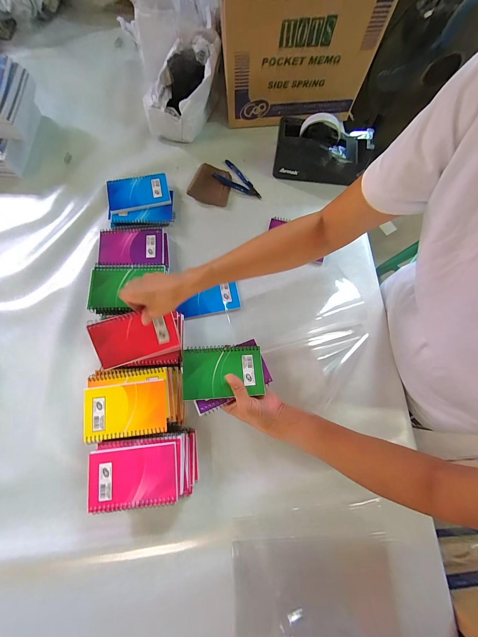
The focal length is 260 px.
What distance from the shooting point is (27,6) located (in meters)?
0.679

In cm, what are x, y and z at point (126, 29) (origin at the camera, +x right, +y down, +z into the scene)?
(-26.8, -69.1, 61.5)

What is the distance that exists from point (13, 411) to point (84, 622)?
1.190 ft

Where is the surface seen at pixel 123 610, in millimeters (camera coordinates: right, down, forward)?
(-182, 459, 406)

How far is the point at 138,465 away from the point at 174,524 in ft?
0.413

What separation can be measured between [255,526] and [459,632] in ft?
1.167

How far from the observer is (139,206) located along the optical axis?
56.2 centimetres

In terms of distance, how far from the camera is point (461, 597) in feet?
1.396

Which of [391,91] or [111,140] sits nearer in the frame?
[111,140]

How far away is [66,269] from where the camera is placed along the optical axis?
0.543m

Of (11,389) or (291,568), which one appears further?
(11,389)

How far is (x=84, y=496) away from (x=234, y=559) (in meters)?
0.267

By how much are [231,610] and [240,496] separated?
154 mm

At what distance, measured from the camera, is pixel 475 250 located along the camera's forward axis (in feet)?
0.784

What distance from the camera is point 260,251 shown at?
37.4 centimetres

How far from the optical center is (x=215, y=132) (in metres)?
0.652

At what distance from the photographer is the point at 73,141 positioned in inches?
24.97

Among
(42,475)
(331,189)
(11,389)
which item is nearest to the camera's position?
(42,475)

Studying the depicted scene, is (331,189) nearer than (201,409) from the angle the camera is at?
No

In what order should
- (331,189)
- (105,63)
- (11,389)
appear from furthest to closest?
(105,63) > (331,189) > (11,389)

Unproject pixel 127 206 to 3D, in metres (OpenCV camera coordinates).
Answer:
(-0.242, -0.244, 0.560)

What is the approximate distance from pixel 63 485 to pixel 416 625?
0.615 meters

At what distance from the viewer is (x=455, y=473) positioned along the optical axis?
29.3 cm
